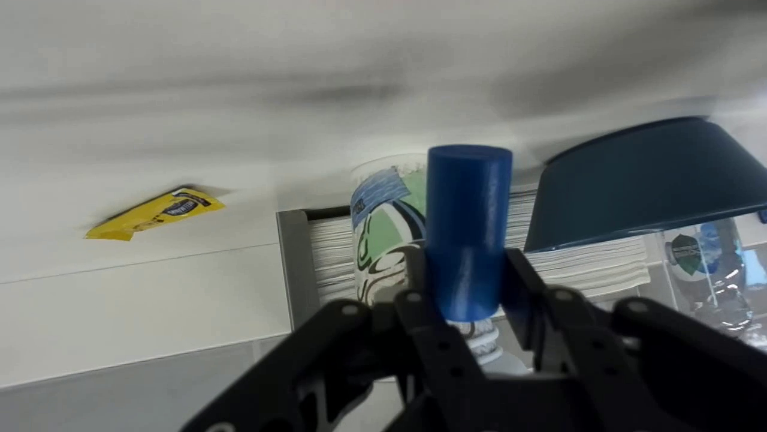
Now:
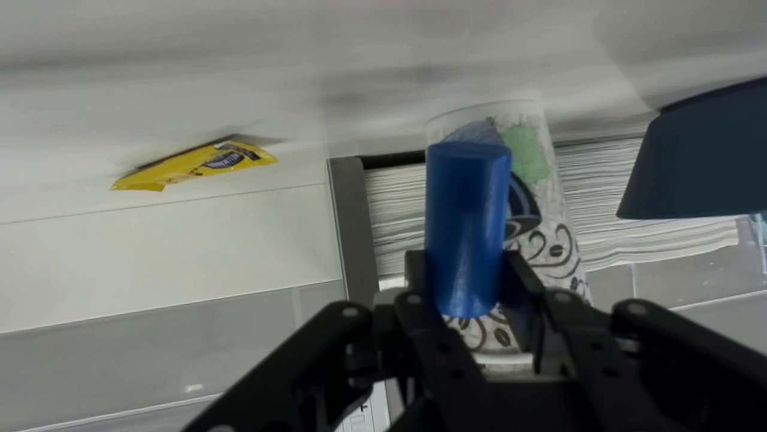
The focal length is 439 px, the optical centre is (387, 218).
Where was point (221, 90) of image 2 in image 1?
[171, 142]
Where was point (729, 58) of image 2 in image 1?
[562, 117]
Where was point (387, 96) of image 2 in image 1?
[304, 149]
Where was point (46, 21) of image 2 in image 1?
[51, 91]
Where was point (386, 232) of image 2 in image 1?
[329, 274]
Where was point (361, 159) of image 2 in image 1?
[304, 212]
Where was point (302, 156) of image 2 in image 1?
[253, 209]
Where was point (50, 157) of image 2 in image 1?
[34, 205]
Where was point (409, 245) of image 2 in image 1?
[349, 286]
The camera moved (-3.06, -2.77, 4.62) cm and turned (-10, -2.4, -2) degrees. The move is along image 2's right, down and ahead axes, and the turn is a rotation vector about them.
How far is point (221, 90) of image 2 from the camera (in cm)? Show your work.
Match in image 1: (171, 142)
Lens distortion: small
Without the rotation = (171, 142) rotated by (10, 2.4, 2) degrees = (188, 55)
Parallax in y = 55 - 90 = -35 px
Pixels from centre = 55 - 218 = -163 px
Depth = (focal length * move down - pixels from centre * move ahead) / parallax = (439 * (-2.77) - (-163) * 4.62) / (-35) = (-1216.03 - (-753.06)) / (-35) = -462.97 / (-35) = 13.2 cm
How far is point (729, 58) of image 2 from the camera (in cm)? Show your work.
Match in image 1: (562, 117)
Lens distortion: small
Without the rotation = (562, 117) rotated by (10, 2.4, 2) degrees = (600, 36)
Parallax in x = 600 - 729 = -129 px
Pixels from centre = 600 - 387 = 213 px
Depth = (focal length * move right - pixels from centre * move ahead) / parallax = (439 * (-3.06) - 213 * 4.62) / (-129) = (-1343.34 - 984.06) / (-129) = -2327.4 / (-129) = 18.0 cm
